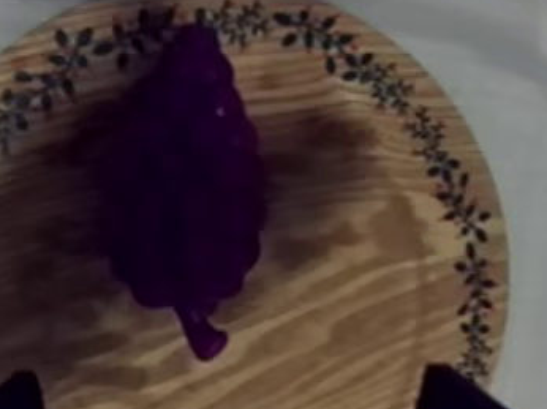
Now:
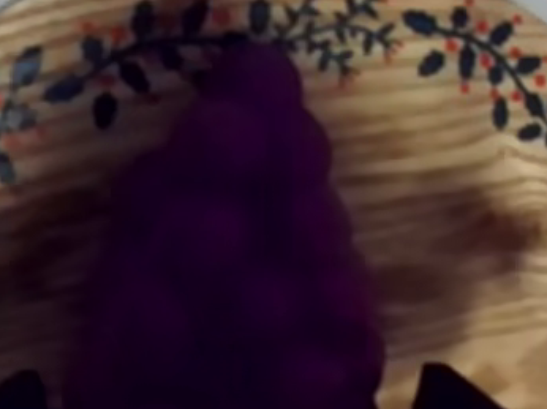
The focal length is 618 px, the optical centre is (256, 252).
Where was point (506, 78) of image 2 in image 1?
[332, 46]
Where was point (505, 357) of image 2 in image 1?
[356, 218]
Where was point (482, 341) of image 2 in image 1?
[340, 205]
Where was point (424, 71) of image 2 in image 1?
[285, 43]
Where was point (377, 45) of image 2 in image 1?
[259, 30]
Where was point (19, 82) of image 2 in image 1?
[80, 44]
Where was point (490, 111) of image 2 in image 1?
[324, 64]
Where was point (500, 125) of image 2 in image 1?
[331, 71]
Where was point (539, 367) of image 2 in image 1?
[381, 225]
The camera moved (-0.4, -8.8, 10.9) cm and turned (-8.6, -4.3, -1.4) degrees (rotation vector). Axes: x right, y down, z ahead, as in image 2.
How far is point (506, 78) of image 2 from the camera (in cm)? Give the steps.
Same point in image 1: (332, 46)
Lens distortion: too large to triangulate
Depth by eye ≈ 13.4 cm
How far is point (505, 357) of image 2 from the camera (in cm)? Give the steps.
Same point in image 1: (356, 218)
Lens distortion: too large to triangulate
Depth by eye ≈ 16.4 cm
